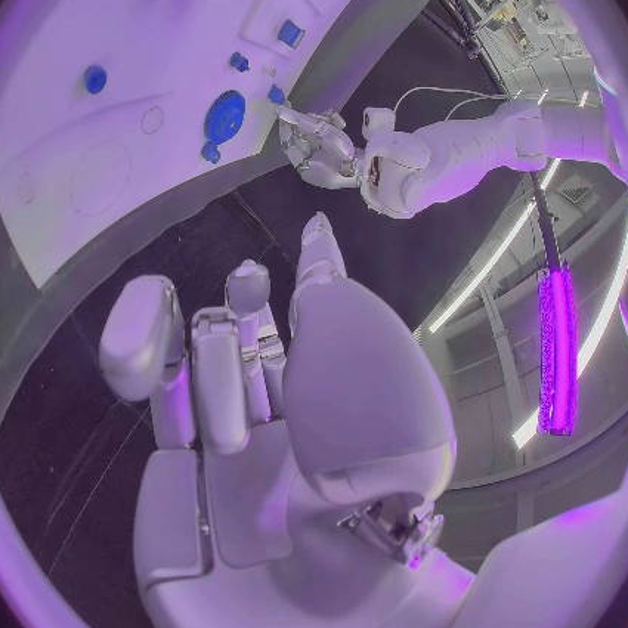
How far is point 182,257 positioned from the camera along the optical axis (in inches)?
26.64

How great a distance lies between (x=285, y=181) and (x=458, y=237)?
105.0 cm

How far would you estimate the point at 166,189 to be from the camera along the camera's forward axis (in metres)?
0.189

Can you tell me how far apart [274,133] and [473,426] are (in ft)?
11.128

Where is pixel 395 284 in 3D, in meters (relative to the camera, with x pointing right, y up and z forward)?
(0.487, 0.138, 1.129)

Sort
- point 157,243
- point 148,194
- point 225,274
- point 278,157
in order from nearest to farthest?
point 148,194 → point 278,157 → point 157,243 → point 225,274

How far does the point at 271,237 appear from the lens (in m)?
0.987

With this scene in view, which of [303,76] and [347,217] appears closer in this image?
[303,76]

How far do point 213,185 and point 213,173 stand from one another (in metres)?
0.029

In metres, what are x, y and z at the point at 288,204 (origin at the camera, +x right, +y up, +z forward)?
(-0.124, 0.440, 0.934)

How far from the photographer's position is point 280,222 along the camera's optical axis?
3.180 feet

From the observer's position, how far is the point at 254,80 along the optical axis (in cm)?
17.6

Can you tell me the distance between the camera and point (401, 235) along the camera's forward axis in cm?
101.0

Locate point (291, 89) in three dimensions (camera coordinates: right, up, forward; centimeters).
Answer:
(-3.5, 30.7, 25.3)

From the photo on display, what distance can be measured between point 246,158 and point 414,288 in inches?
43.96

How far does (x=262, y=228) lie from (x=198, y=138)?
2.619 feet

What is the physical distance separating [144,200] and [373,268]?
3.528 ft

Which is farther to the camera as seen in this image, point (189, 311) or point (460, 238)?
point (460, 238)

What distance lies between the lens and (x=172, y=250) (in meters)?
0.645

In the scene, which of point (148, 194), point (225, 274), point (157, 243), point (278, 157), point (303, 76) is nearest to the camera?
point (148, 194)

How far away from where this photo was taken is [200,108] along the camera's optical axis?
5.68 inches

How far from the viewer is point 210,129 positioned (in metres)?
0.170

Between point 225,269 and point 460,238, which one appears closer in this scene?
point 225,269
